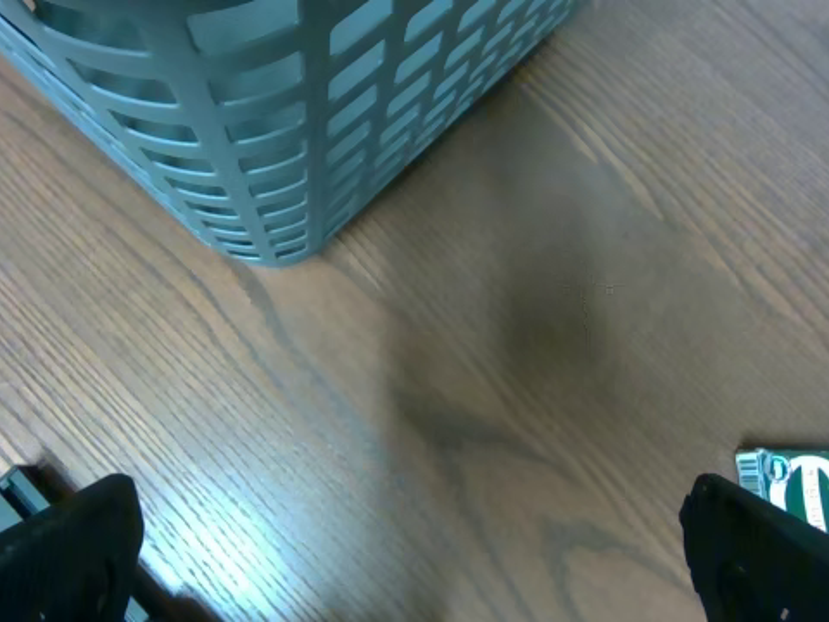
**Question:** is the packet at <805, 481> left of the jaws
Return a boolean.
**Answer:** false

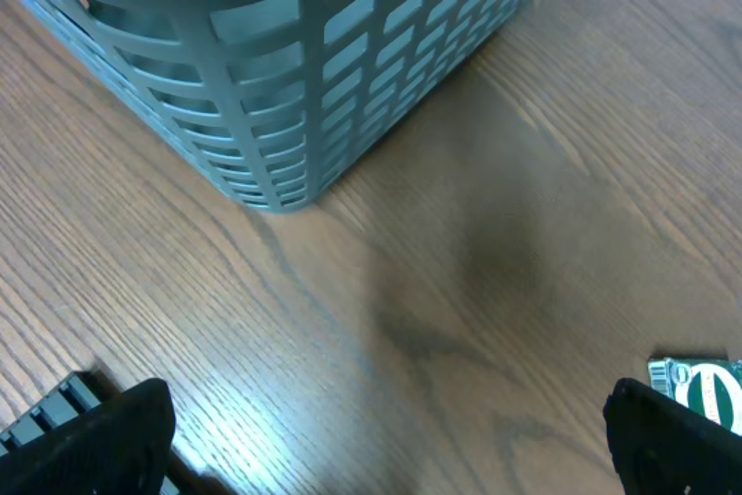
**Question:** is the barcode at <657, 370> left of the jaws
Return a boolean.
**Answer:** false

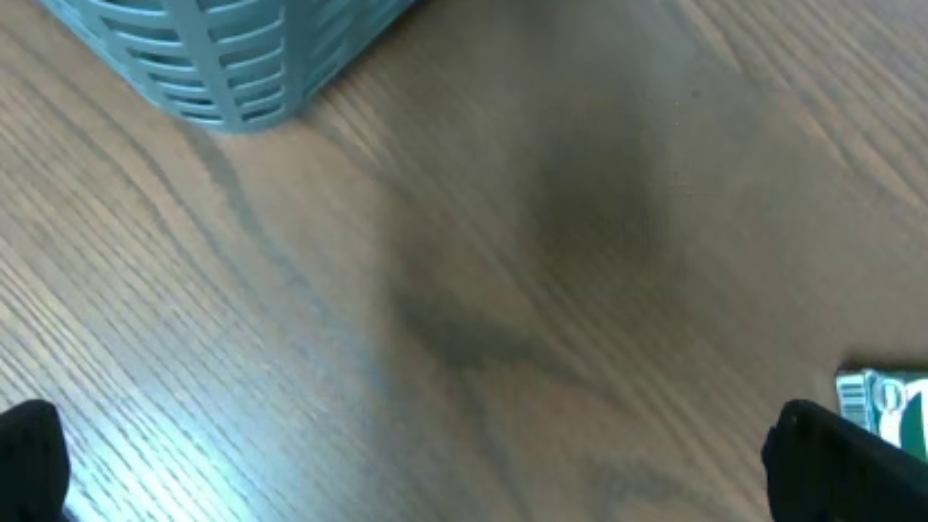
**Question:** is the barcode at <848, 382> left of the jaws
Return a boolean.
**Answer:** false

